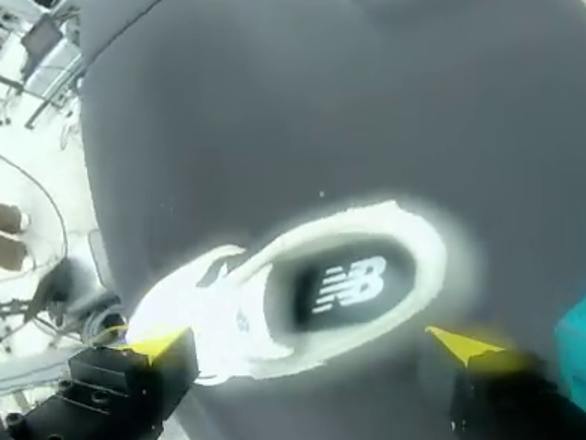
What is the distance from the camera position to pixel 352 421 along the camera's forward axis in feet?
0.82

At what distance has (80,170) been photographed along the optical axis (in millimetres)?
1417

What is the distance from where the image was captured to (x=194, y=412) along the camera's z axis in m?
0.29

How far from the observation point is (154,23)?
36.0 centimetres

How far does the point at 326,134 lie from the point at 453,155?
0.376ft

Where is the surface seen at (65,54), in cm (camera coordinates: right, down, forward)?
(-128.4, -90.5, 124.5)

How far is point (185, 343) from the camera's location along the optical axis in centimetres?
10.1

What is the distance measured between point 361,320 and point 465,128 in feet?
0.62

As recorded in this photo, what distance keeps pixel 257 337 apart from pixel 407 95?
237 mm

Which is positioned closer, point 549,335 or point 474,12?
point 549,335

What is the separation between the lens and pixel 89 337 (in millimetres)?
884

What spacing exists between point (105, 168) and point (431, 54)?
397 millimetres

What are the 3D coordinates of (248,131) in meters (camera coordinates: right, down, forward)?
(-0.044, -0.086, 0.300)

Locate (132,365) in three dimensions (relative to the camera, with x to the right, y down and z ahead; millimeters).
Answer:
(-42, 38, 69)

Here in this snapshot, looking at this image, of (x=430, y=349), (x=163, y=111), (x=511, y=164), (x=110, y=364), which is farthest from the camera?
(x=163, y=111)

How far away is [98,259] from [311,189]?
37.33 inches

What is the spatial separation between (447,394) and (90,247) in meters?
1.11

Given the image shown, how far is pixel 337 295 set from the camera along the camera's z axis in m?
0.22

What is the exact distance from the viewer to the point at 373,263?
21.3 cm

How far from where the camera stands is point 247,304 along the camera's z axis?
0.573ft

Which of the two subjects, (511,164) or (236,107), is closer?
(511,164)

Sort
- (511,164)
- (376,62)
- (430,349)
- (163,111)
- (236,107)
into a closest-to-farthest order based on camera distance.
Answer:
(430,349) < (511,164) < (376,62) < (236,107) < (163,111)
